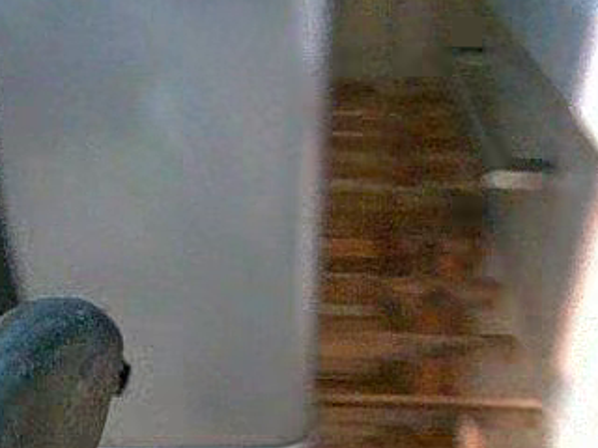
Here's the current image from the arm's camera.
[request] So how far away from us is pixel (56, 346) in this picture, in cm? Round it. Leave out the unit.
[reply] 8
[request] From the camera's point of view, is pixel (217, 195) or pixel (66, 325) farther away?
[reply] pixel (217, 195)
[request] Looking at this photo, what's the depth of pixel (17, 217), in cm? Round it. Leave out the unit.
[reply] 24
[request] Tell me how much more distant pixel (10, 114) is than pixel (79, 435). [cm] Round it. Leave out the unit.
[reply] 14
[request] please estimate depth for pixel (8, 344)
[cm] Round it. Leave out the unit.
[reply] 8
